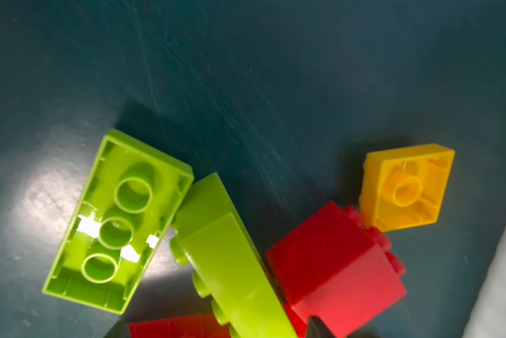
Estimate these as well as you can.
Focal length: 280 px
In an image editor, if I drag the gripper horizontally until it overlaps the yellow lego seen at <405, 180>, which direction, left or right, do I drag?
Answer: Right
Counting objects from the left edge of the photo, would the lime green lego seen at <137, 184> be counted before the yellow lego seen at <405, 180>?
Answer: Yes
